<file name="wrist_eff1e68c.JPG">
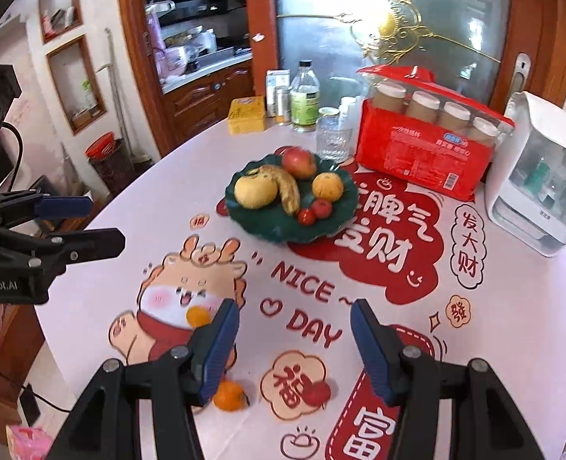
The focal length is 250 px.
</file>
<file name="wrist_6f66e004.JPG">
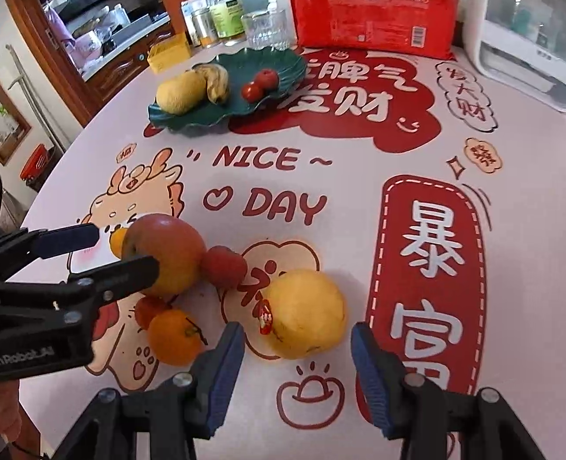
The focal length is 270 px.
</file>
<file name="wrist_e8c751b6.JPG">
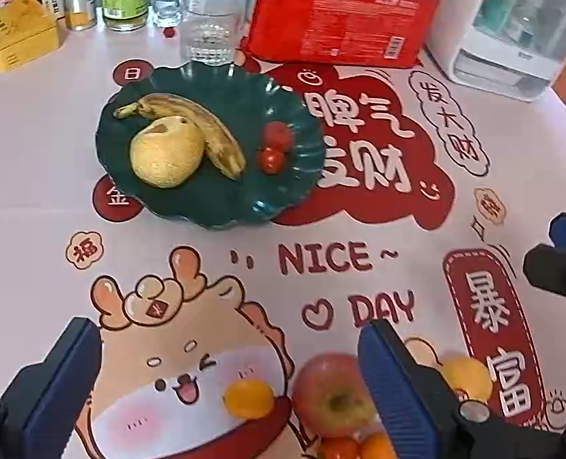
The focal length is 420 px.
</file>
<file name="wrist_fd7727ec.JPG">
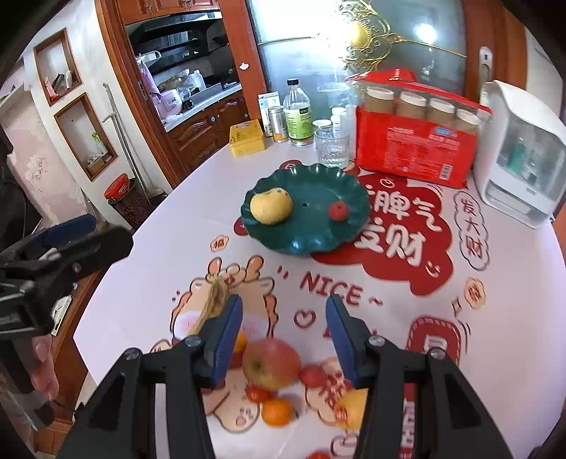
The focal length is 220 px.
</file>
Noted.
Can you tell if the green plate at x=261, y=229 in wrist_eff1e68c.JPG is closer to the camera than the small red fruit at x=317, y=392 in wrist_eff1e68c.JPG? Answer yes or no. no
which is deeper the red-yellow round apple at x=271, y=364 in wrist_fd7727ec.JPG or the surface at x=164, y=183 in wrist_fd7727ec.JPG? the surface at x=164, y=183 in wrist_fd7727ec.JPG
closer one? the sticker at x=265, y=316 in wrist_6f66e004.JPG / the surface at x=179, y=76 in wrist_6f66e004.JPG the sticker at x=265, y=316 in wrist_6f66e004.JPG
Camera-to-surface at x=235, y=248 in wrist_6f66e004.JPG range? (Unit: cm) 22.0 centimeters
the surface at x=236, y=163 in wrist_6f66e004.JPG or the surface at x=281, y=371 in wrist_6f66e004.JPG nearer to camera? the surface at x=281, y=371 in wrist_6f66e004.JPG
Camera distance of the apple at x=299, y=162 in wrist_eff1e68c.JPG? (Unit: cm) 44.7 centimeters
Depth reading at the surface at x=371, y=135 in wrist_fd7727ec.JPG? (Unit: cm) 38.4 centimeters
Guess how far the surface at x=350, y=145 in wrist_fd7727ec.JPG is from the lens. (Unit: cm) 45.4 centimeters
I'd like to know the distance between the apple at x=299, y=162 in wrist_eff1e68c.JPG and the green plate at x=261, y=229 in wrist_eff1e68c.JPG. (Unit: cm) 14.6 centimeters
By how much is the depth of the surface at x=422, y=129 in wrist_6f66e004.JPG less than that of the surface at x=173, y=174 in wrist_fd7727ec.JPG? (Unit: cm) 95.2 centimeters
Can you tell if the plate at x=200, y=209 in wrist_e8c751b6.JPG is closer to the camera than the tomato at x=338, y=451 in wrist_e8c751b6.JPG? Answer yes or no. no
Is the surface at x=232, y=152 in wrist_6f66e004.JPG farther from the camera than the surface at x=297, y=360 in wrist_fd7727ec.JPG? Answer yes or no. yes
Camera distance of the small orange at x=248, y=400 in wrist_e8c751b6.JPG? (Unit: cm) 28.8 centimeters
